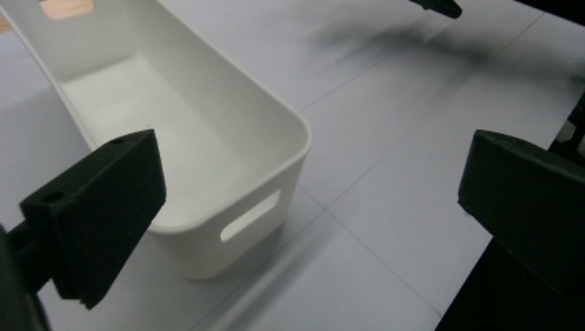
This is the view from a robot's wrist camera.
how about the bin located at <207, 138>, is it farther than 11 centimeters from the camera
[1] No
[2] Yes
2
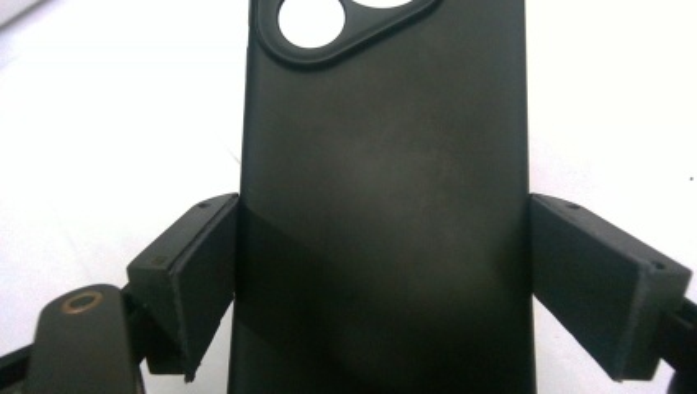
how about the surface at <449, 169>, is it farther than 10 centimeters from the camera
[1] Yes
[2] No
2
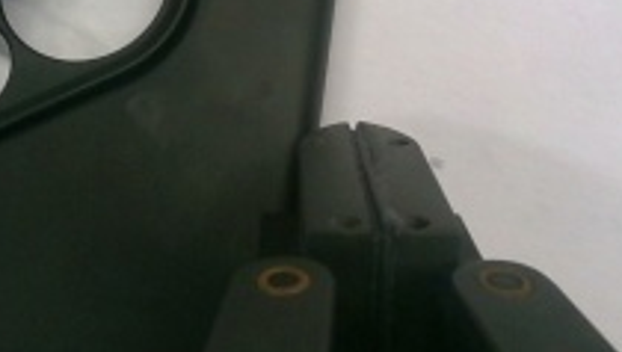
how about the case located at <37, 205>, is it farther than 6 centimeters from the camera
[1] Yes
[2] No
1
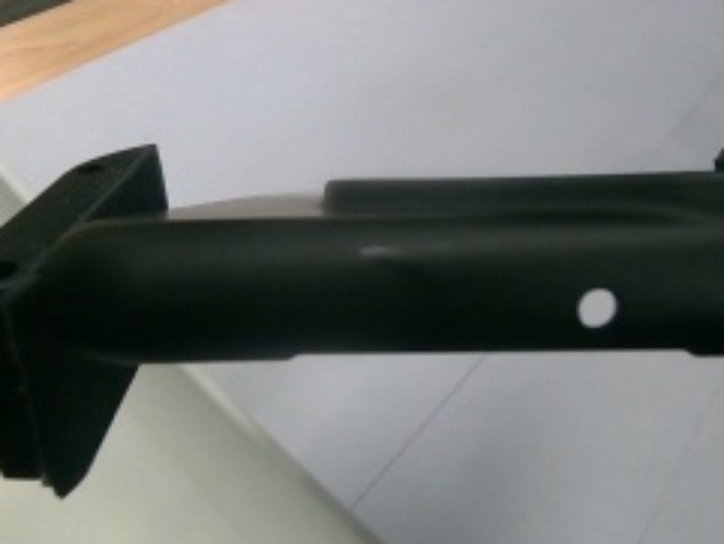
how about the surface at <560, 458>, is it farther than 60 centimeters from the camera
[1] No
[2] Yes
1
